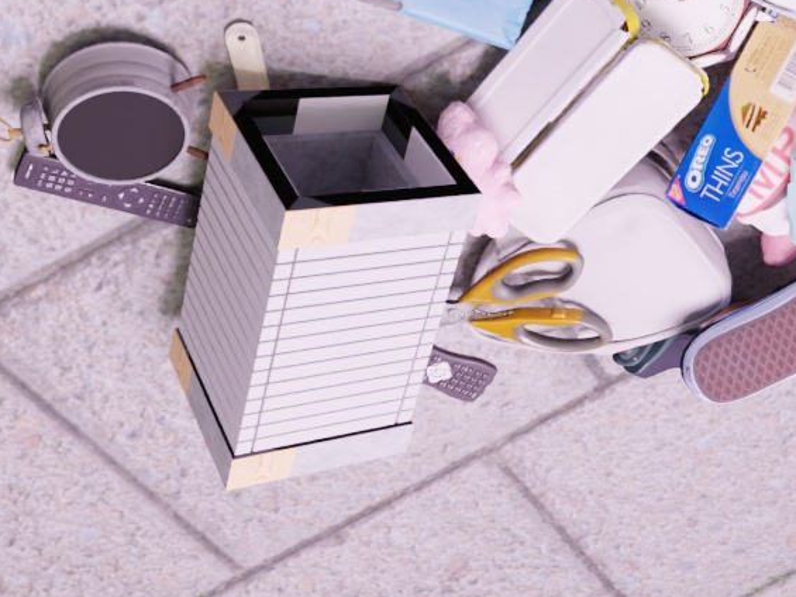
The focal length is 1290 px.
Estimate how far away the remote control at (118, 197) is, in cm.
96.1
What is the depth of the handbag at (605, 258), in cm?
107.9
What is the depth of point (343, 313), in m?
0.874
